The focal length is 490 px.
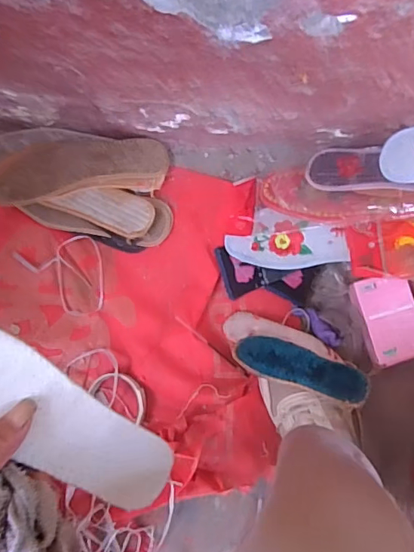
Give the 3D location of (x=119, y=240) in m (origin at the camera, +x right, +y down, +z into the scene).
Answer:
(-0.122, -0.049, 0.688)

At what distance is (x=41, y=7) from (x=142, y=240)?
0.300 meters

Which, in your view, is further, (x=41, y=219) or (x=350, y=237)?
(x=41, y=219)

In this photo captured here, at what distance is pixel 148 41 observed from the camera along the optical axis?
47.7 cm

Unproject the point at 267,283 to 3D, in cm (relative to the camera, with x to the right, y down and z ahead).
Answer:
(8.2, 1.1, 66.7)

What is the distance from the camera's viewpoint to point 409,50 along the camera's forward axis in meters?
0.454

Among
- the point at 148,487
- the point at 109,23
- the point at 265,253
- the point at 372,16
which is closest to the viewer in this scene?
the point at 148,487

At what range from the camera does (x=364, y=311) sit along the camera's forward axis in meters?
0.612

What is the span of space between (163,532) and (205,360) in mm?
245

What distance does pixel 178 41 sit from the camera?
473 millimetres

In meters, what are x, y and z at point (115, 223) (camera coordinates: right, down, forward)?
(-0.124, -0.070, 0.666)

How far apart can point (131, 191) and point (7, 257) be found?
212mm

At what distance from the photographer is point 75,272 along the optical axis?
2.319 ft

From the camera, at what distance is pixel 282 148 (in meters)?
0.677

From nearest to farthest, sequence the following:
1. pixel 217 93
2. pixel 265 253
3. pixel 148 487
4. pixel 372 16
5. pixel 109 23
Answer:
pixel 148 487
pixel 372 16
pixel 109 23
pixel 217 93
pixel 265 253

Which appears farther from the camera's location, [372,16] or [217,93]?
[217,93]

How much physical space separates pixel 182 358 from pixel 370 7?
450 mm

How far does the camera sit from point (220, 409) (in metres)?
0.660

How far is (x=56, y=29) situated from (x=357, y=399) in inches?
19.93

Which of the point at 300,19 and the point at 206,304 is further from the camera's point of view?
the point at 206,304

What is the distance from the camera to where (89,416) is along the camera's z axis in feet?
0.987

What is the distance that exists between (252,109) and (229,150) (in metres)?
0.110

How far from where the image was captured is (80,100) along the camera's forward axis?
61.4cm
